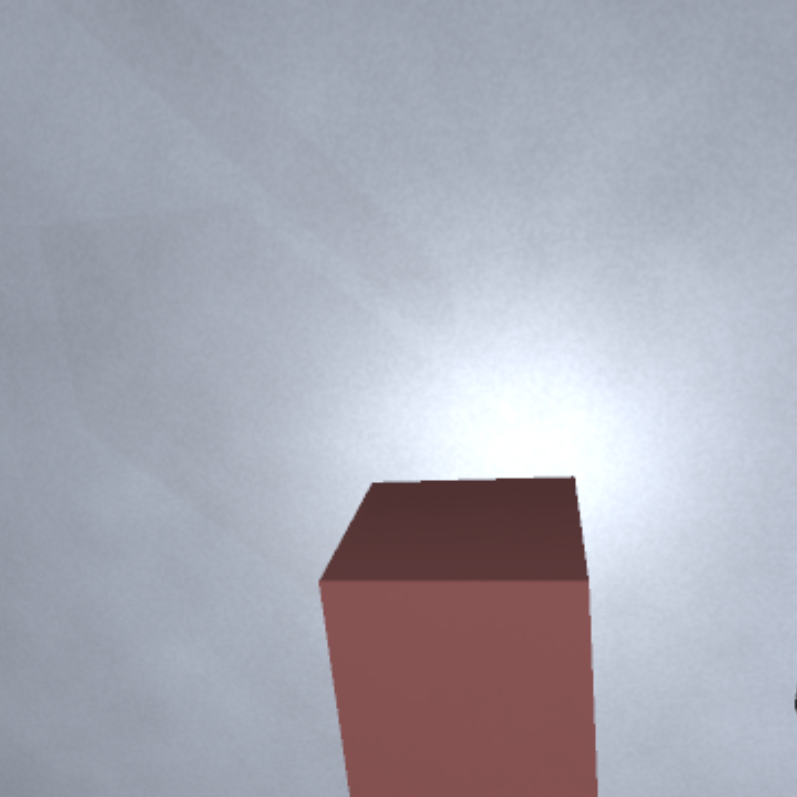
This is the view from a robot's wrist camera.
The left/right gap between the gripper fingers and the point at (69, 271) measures 4.9 centimeters to the left.
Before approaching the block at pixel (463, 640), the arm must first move 0.9 centimeters to the right and 0.3 centimeters up.
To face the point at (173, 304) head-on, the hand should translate 3.2 centimeters to the left and 3.5 centimeters up.
